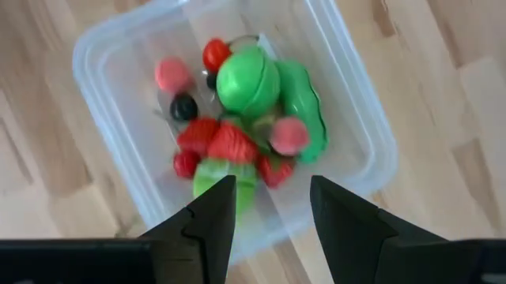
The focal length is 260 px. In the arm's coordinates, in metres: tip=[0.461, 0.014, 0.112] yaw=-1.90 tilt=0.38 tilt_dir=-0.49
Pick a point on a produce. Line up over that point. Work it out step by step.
Produce: at (237, 142)
Spot straight below the gripper: (260, 172)
Gap right in the picture ≈ -0.017 m
Gap up in the picture ≈ 0.023 m
Picture right, in the arm's axes = (cos(yaw), sin(yaw)) = (cos(-1.90), sin(-1.90)) = (-0.323, -0.946)
Picture up, in the arm's axes = (-sin(yaw), cos(yaw)) = (0.946, -0.323)
Move = gap right * picture right + gap up * picture up = -0.017 * (-0.323, -0.946) + 0.023 * (0.946, -0.323) = (0.027, 0.009) m
New position = tip + move = (0.461, 0.014) + (0.027, 0.009) = (0.488, 0.023) m
Length of the move = sqrt(0.027^2 + 0.009^2) = 0.028 m
Already lined up (within 0.02 m)? 0.028 >= 0.02, so no
